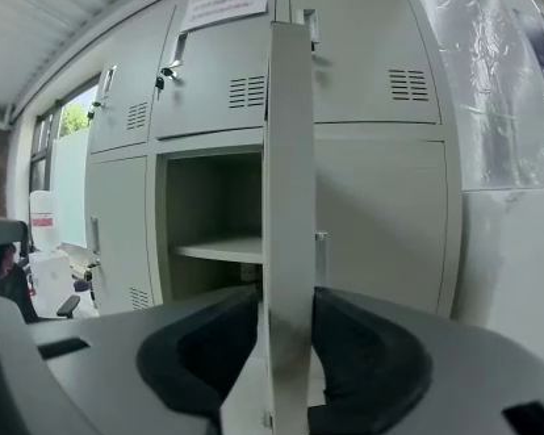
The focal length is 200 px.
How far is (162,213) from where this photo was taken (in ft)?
1.347

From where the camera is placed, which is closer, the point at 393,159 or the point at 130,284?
the point at 393,159

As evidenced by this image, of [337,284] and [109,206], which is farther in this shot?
[109,206]

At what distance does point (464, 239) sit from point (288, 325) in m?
0.371

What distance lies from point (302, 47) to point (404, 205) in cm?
28.2

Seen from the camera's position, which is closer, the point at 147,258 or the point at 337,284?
the point at 337,284

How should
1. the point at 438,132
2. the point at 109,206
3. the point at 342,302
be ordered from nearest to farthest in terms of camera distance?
the point at 342,302, the point at 438,132, the point at 109,206

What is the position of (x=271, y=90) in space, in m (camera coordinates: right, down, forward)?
(-0.001, -0.061, 0.084)

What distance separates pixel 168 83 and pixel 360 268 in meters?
0.532

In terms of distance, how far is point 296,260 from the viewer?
9.3cm

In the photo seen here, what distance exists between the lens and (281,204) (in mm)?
90

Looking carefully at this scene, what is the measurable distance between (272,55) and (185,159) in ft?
1.469

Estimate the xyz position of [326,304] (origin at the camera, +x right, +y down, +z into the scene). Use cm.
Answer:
(2.4, 4.0, 8.6)

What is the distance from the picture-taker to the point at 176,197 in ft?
1.472

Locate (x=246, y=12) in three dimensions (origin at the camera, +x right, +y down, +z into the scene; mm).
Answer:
(-65, -429, 292)

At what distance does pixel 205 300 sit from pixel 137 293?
19.61 inches

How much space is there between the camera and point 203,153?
0.368 metres

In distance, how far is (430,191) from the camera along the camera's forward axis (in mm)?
261

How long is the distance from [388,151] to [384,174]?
3.7cm

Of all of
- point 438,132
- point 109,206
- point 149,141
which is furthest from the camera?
point 109,206

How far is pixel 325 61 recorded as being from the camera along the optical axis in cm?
27.7

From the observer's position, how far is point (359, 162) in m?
0.285

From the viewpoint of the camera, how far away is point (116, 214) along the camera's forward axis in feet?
1.423
